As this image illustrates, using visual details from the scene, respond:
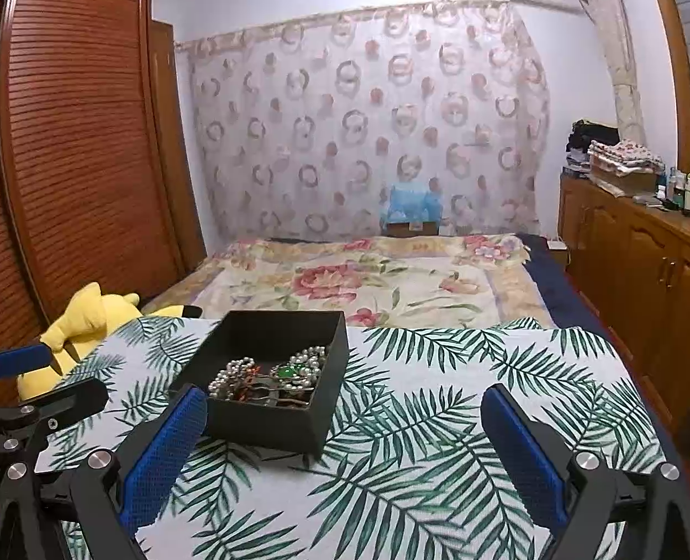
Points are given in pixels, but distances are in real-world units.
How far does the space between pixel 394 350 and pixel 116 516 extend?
1.056ft

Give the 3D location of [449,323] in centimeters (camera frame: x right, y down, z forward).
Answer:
(28.1, 11.4, 87.8)

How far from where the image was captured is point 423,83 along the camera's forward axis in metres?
1.756

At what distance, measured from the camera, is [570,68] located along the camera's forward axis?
1.457 meters

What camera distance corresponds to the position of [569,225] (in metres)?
1.731

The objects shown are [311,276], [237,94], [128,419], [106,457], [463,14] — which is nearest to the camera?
[106,457]

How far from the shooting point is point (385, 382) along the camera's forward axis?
309mm

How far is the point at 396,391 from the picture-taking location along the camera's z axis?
11.66 inches

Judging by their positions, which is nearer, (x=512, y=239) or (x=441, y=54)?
(x=512, y=239)

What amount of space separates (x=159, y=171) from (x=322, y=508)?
4.693ft

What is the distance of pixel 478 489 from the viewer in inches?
7.55

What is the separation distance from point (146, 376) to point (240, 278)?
97.4cm

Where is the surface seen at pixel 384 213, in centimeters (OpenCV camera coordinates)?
(25.2, -42.2, 212.8)

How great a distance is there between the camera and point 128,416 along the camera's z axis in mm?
285

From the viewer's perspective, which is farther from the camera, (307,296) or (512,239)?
(512,239)

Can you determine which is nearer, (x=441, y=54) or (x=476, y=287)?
(x=476, y=287)

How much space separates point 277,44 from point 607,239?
2.199 metres

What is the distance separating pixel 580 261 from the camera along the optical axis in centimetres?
162.2

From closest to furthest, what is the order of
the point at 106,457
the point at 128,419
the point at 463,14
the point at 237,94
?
the point at 106,457
the point at 128,419
the point at 463,14
the point at 237,94

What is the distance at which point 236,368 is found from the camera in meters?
0.321

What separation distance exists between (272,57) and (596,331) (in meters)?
2.218

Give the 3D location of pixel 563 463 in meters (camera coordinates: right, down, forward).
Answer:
(0.055, 0.045, 0.062)

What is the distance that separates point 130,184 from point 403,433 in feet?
4.260
